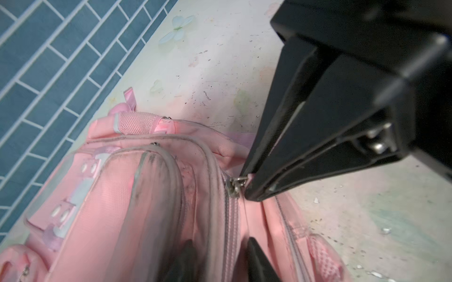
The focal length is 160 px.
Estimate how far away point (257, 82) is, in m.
0.279
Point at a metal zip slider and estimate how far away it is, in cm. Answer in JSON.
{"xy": [234, 182], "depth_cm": 9.9}
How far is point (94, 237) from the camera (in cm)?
14.7
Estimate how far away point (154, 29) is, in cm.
50.9
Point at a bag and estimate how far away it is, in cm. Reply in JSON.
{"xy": [129, 168], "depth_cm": 15.1}
